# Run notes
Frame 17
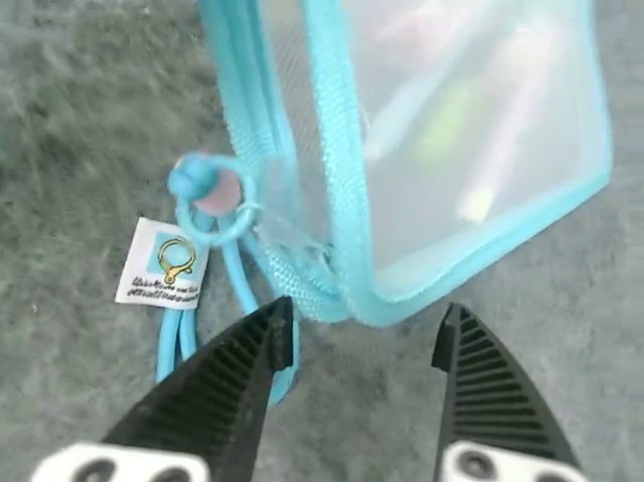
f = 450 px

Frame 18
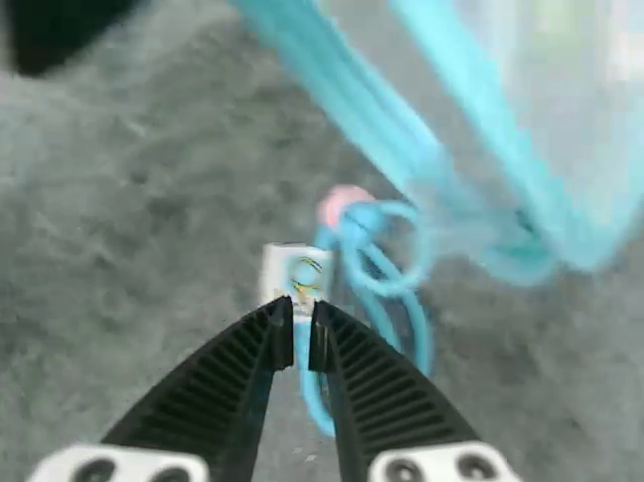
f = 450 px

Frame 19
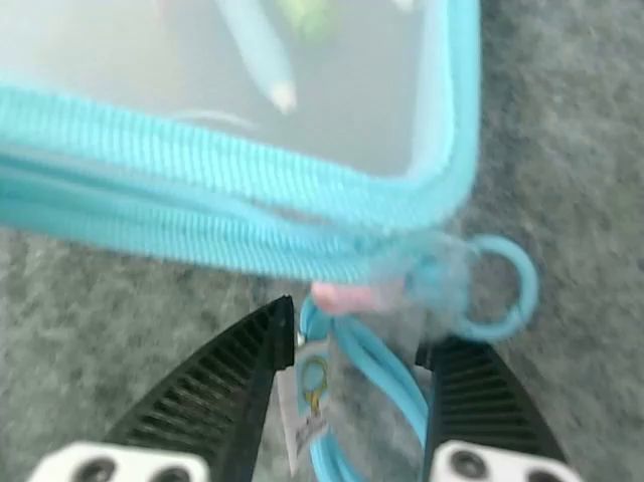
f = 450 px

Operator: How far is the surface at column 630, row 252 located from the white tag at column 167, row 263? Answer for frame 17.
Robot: 25.8 cm.
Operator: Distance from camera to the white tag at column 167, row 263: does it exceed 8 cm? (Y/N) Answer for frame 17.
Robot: Y.
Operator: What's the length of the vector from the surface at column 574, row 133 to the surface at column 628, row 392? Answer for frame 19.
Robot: 9.2 cm.
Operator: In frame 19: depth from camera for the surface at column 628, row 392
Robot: 15.0 cm.
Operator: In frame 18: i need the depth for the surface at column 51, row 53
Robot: 16.7 cm.
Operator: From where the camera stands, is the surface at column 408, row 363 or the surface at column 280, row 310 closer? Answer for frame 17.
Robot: The surface at column 280, row 310.
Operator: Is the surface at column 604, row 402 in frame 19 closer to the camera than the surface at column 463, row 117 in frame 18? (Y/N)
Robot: Y.
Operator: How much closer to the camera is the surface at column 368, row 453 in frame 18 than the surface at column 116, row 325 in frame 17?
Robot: 7.5 cm.
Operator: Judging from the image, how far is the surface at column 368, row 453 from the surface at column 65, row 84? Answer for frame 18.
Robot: 16.6 cm.
